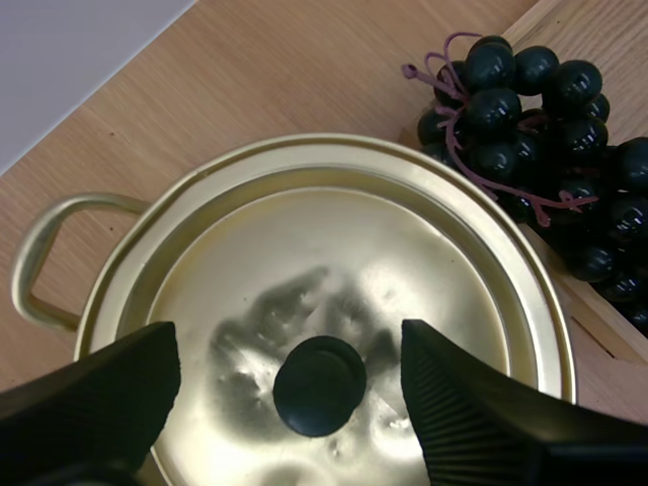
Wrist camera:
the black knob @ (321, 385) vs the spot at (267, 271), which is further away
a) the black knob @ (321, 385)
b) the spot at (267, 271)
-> b
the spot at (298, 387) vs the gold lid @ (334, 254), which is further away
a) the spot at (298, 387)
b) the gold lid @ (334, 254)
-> b
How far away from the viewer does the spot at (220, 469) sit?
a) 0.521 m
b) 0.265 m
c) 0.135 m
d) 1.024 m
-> c
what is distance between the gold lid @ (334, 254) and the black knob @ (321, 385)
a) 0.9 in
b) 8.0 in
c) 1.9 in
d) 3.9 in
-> c
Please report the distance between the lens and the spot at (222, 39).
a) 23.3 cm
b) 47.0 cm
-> a
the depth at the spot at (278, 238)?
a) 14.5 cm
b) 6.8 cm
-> a
